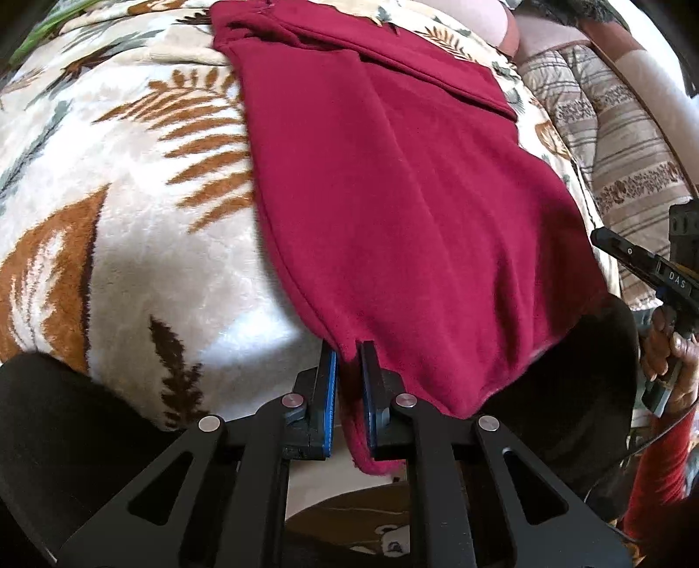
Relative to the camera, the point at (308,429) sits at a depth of 7.0 cm.
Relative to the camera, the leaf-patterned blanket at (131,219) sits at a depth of 10.5 cm.
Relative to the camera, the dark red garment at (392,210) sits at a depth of 14.3 cm.
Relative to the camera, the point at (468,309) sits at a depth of 15.6 cm.
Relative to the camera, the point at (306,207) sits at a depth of 13.3 cm.
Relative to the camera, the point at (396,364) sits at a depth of 13.3 cm.
